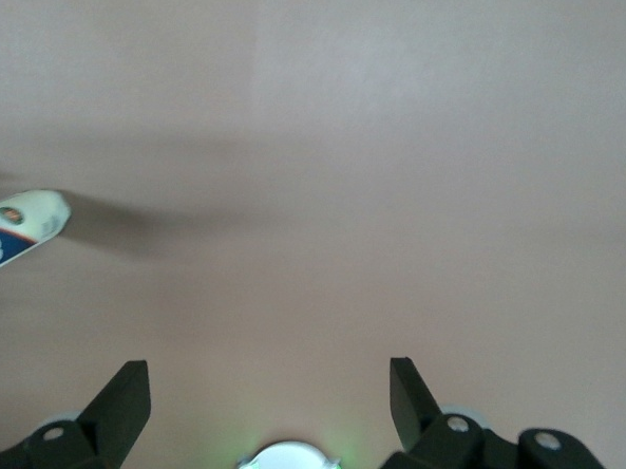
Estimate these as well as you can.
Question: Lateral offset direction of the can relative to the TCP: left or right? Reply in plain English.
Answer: From the hand's current position, the can is to the left.

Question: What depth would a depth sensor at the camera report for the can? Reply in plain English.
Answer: The can sits 46.7cm from the camera.

